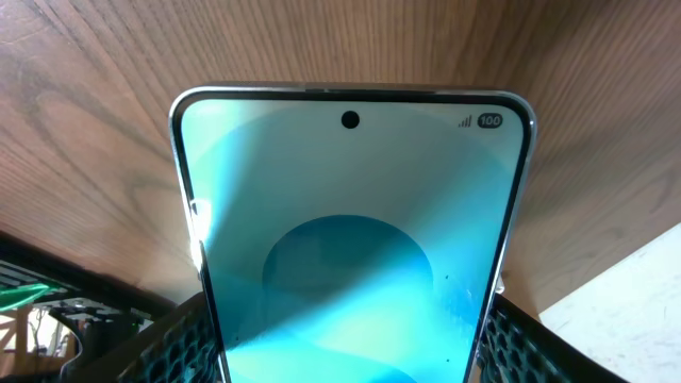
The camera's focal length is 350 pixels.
Question: Tell me the end-effector-frame translation to the phone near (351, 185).
Answer: 3mm right; 42mm up; 6mm back.

